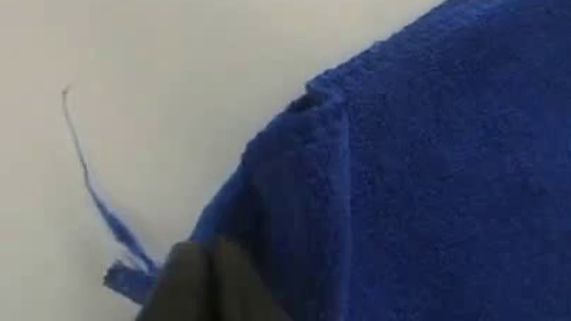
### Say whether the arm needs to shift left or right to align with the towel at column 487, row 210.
right

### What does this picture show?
A close-up of a blue, towel-like cloth on a pale surface, with dark, blurry gripper fingers at the bottom edge.

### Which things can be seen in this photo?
A blue cloth with a loose strip at its edge, a pale surface, and dark gripper fingers.

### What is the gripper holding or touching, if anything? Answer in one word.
Cloth

